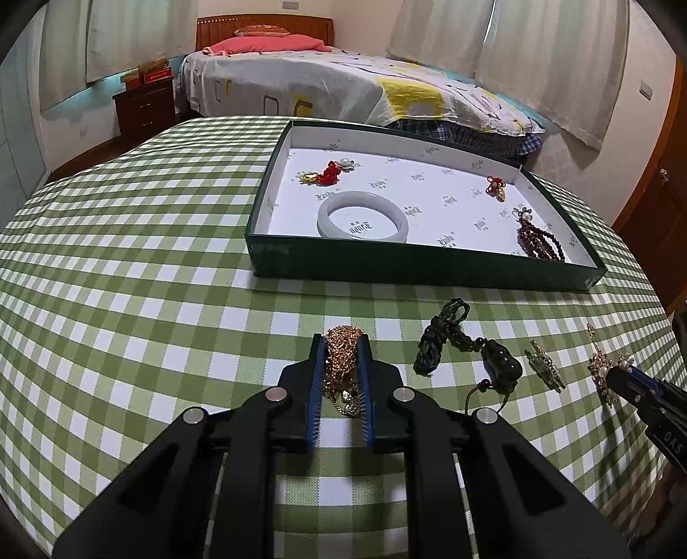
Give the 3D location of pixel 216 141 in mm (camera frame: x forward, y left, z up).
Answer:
(315, 180, 195)

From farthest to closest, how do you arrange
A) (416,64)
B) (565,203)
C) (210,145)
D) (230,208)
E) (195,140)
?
(416,64) > (565,203) > (195,140) > (210,145) > (230,208)

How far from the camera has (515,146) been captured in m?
1.02

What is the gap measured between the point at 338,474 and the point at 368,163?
0.28m

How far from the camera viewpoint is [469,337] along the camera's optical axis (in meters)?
0.15

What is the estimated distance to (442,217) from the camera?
23.0 cm

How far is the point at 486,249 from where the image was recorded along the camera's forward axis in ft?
0.69

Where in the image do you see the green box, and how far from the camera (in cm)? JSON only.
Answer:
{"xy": [420, 266], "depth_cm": 15.7}

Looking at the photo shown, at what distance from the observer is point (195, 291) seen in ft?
0.48

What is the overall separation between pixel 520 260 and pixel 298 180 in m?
0.20

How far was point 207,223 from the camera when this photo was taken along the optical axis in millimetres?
187

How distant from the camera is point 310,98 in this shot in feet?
1.78

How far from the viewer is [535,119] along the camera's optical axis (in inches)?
42.77

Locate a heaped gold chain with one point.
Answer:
(340, 351)

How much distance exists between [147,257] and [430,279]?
7.85 inches

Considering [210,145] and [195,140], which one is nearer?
[210,145]

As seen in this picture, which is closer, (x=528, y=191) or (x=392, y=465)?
(x=392, y=465)

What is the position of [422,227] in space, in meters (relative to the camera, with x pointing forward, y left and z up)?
(0.214, -0.065, 0.043)

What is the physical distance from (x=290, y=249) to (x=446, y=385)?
112mm
